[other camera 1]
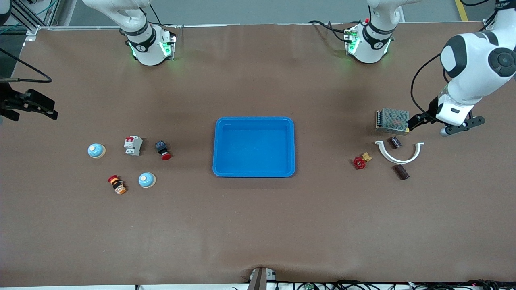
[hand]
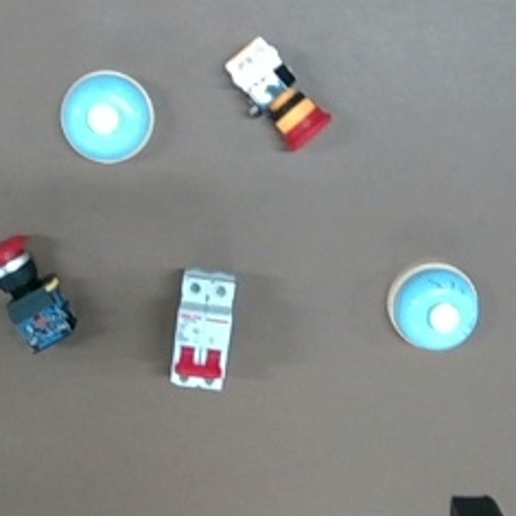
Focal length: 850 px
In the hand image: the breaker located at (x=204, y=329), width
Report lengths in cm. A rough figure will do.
4 cm

